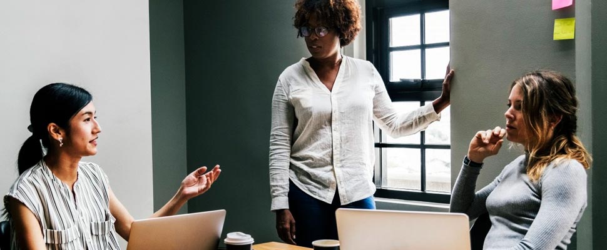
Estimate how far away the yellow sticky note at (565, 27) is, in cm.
199.9
